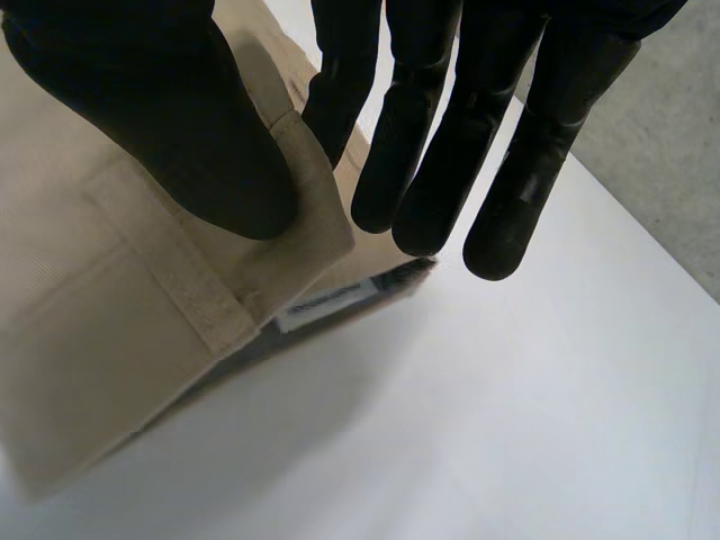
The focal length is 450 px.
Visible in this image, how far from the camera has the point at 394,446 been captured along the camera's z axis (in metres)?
0.226

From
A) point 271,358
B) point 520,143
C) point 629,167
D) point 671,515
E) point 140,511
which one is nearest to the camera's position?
point 520,143

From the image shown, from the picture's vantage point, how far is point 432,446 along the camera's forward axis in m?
0.237

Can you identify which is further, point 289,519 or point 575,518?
point 575,518

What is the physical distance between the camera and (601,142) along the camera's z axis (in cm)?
61.6

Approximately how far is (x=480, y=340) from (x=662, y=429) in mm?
195

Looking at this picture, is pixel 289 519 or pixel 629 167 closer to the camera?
pixel 289 519

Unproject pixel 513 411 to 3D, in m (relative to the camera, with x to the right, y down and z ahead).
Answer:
(0.100, 0.092, 0.281)

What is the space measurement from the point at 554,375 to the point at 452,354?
0.096m

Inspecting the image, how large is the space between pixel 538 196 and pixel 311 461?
0.153m

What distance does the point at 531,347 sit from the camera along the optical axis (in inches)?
12.81

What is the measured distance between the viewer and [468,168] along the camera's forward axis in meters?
0.123

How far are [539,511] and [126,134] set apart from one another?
281 millimetres

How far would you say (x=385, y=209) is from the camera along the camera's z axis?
14.3 centimetres

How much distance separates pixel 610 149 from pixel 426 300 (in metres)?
0.479

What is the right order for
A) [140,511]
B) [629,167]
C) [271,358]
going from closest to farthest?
[140,511] < [271,358] < [629,167]

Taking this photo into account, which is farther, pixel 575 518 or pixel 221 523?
pixel 575 518

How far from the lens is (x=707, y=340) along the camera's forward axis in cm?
50.5

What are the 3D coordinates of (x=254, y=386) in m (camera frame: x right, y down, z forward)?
(-0.047, 0.056, 0.206)

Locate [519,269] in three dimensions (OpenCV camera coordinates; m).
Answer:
(0.137, 0.003, 0.372)

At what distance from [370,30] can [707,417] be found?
1.549 ft

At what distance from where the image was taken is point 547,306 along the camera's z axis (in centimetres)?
36.5

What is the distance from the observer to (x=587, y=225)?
1.677 ft
